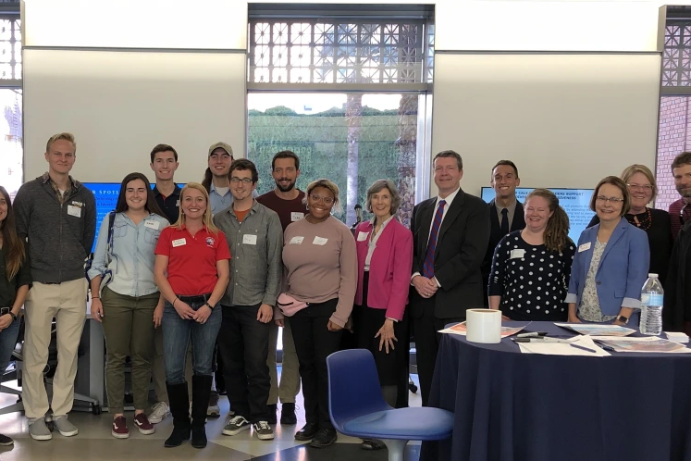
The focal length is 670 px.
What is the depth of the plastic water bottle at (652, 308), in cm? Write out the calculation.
Edge pixels: (653, 273), (650, 335)
Real span ≈ 25.1 cm
Span in pixels = √((653 - 650)² + (335 - 273)²) = 62 px
Depth = focal length × real span / span in pixels = 670 × 25.1 / 62 = 271.2 cm
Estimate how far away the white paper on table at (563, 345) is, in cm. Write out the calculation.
Edge pixels: (519, 348), (608, 351)
Real span ≈ 30.5 cm
Span in pixels = √((608 - 519)² + (351 - 348)²) = 89 px
Depth = focal length × real span / span in pixels = 670 × 30.5 / 89 = 229.6 cm
